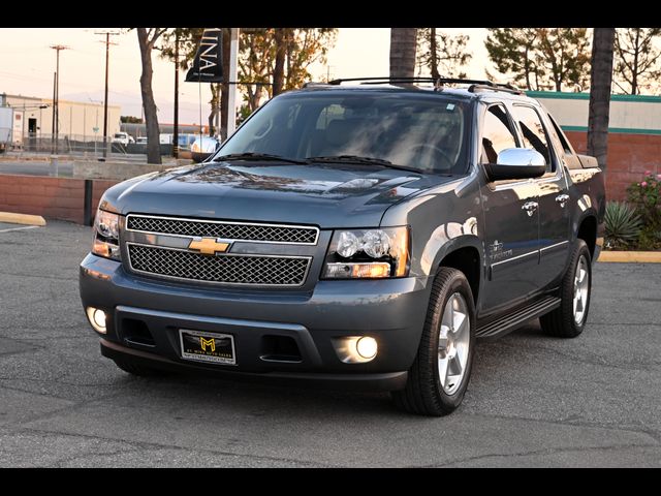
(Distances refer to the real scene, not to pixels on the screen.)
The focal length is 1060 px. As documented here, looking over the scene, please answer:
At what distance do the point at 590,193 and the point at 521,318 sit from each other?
1988mm

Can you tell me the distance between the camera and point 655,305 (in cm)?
1073

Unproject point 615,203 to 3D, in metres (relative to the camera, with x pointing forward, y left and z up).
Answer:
(17.00, -4.58, 0.72)

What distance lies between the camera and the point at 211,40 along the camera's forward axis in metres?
24.7

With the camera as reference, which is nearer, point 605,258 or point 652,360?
point 652,360

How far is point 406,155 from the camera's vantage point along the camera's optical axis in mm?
6617

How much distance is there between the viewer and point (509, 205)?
6934 mm

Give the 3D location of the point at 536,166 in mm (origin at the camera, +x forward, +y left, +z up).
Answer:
(6641, -1294, 509)

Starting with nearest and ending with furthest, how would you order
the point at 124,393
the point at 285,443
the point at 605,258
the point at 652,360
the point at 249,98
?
the point at 285,443 → the point at 124,393 → the point at 652,360 → the point at 605,258 → the point at 249,98

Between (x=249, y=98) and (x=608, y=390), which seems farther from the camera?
(x=249, y=98)

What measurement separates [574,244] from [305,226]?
12.2ft

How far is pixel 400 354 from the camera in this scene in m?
5.53

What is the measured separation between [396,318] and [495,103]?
8.26ft

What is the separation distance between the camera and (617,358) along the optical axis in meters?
7.99

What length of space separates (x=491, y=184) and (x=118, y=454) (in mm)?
2962

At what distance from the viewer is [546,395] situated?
6.68 m

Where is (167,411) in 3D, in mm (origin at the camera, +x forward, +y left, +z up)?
(5918, 911, -916)

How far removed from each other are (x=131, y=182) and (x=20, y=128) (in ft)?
250

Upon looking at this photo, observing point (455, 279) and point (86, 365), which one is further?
point (86, 365)

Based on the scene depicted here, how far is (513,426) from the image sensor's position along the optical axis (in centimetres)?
588

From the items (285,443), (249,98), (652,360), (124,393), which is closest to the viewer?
(285,443)

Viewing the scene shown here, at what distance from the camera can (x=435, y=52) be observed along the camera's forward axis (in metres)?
42.6

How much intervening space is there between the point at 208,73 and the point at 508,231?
18.2m
